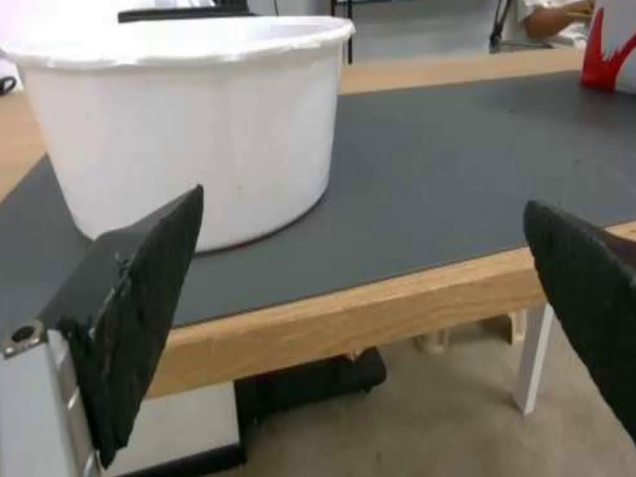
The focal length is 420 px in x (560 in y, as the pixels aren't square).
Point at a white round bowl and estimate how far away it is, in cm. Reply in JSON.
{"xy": [185, 121], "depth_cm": 23.3}
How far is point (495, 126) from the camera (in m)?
0.458
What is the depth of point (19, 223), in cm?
30.4
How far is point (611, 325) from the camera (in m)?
0.089
